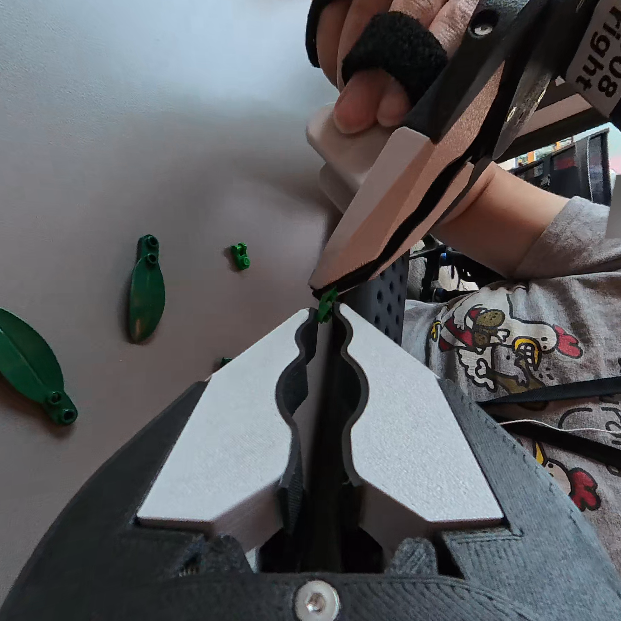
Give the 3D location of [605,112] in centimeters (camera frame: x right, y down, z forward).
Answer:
(13.5, -8.9, 17.4)

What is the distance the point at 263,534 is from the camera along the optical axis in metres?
0.069

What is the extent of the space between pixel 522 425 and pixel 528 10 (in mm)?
306

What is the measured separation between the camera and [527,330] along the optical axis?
35.8cm

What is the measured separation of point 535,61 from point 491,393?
0.911 ft

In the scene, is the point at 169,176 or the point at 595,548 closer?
the point at 595,548

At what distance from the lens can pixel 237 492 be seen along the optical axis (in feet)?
0.219

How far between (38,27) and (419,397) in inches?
7.42

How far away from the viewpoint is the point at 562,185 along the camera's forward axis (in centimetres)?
160.8

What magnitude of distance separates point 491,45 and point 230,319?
0.159 metres

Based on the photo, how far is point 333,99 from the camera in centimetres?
32.7

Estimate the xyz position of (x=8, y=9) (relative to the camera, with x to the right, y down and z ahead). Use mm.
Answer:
(-104, -103, 146)

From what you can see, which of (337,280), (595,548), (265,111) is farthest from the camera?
(265,111)

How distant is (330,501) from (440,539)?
0.645 ft

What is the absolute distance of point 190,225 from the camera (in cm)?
19.7

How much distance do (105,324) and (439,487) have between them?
142 millimetres

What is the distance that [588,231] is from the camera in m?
0.375

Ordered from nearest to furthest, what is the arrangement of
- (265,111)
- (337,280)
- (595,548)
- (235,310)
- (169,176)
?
(595,548)
(337,280)
(169,176)
(235,310)
(265,111)

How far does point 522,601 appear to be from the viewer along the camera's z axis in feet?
0.159

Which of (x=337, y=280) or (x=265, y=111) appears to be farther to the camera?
(x=265, y=111)

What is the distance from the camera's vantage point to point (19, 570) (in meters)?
0.122

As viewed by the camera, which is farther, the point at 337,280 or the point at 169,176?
the point at 169,176

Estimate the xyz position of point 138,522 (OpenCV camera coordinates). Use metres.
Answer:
(-0.030, 0.037, 0.063)
